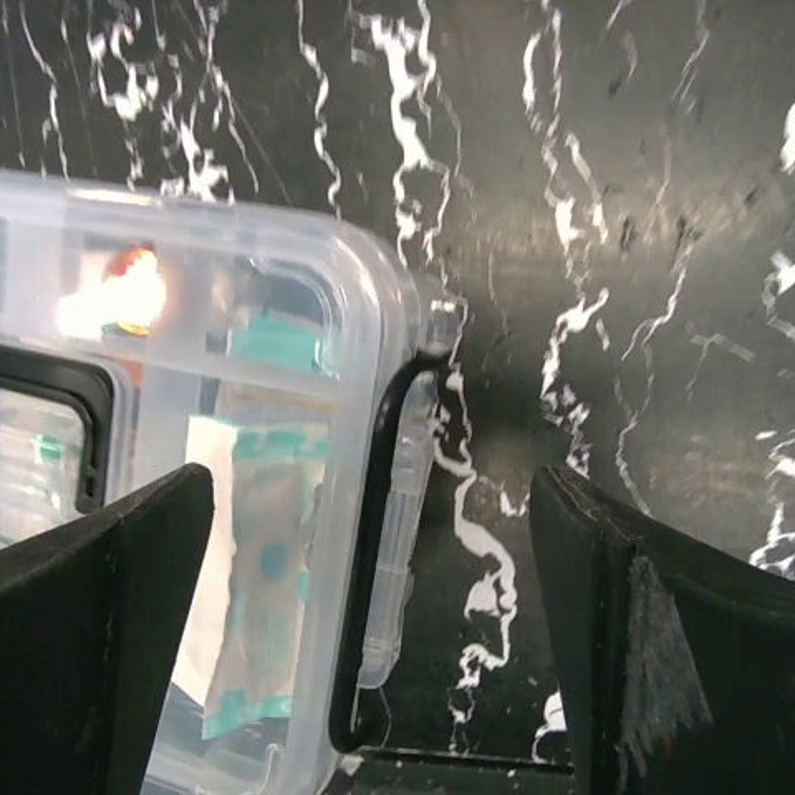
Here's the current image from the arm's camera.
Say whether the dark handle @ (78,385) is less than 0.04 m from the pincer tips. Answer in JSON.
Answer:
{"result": false}
